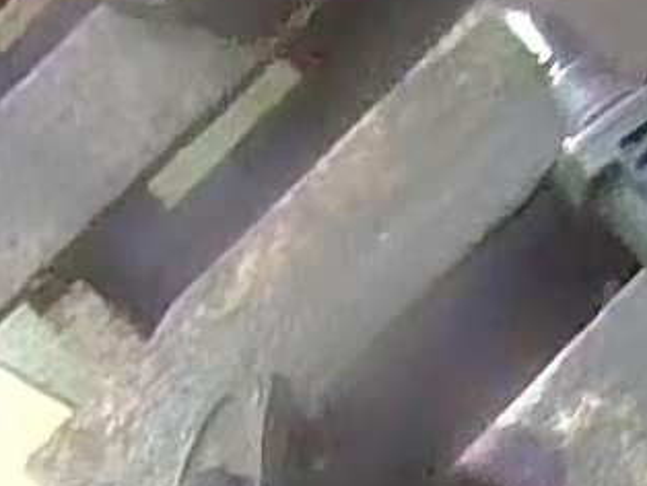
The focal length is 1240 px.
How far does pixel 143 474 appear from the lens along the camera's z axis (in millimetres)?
633

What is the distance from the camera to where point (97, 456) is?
0.639 m

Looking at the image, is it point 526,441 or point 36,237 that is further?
point 36,237

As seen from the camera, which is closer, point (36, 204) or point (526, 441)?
point (526, 441)

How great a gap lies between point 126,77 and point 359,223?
151mm

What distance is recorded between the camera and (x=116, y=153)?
2.212ft

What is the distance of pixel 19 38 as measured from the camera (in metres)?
0.804

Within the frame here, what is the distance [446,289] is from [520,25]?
140mm

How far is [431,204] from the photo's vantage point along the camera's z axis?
630mm

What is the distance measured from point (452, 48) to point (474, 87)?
1.13 inches

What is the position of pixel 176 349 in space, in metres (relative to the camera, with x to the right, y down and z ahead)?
(-0.076, 0.055, 0.644)

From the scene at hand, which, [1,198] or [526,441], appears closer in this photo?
[526,441]

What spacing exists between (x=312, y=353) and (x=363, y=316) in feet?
0.107

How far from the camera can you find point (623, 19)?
25.26 inches

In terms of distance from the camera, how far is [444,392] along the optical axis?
0.613 metres

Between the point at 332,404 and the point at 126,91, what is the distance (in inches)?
7.99

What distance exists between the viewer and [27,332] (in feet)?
2.558

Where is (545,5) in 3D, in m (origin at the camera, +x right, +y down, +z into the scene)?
(0.115, -0.124, 0.653)

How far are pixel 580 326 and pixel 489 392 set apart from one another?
0.058 metres

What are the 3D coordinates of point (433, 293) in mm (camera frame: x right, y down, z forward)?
(55, 25, 622)

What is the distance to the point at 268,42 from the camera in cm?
67.4
